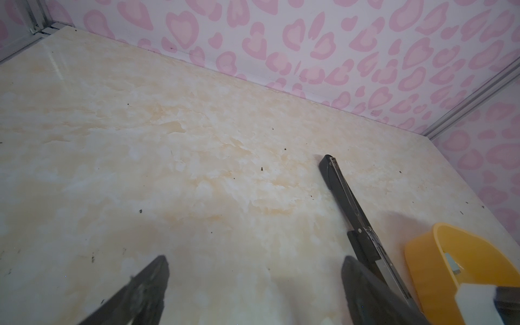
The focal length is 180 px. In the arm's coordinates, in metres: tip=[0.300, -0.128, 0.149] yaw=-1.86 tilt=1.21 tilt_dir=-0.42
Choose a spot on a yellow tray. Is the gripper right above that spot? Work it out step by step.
Yellow tray: pixel (421, 259)
Where the gripper would land: (208, 301)
Gap right in the picture ≈ 0.312 m
Gap up in the picture ≈ 0.052 m
Picture right, in the arm's axes = (cos(yaw), sin(yaw)) = (cos(-1.86), sin(-1.86)) = (-0.285, -0.958)
Picture up, in the arm's axes = (-sin(yaw), cos(yaw)) = (0.958, -0.285)
Move = gap right × picture right + gap up × picture up = 0.312 × (-0.285, -0.958) + 0.052 × (0.958, -0.285) = (-0.039, -0.314) m
Goal = tip + move = (0.300, -0.128) + (-0.039, -0.314) = (0.261, -0.442) m
Length of the move = √((-0.039)² + (-0.314)²) = 0.316 m
Lined up (within 0.02 m)? 0.316 ≥ 0.02, so no
